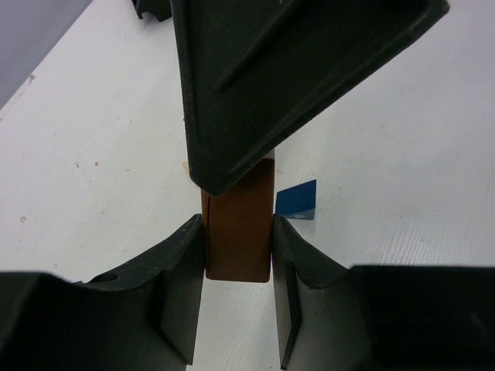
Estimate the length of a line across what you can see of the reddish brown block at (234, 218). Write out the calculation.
True span ≈ 3.2 cm
Opposite edges: (203, 218), (272, 218)
Apparent span = 272 − 203 = 69 px
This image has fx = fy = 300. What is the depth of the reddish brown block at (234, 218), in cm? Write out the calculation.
Depth = focal length × true span ÷ apparent span = 300 × 3.2 ÷ 69 = 13.9 cm
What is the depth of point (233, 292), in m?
0.298
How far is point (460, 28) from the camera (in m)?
0.394
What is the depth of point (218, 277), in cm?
14.8
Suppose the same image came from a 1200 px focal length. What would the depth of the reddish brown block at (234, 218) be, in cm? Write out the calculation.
Depth = focal length × true span ÷ apparent span = 1200 × 3.2 ÷ 69 = 55.7 cm
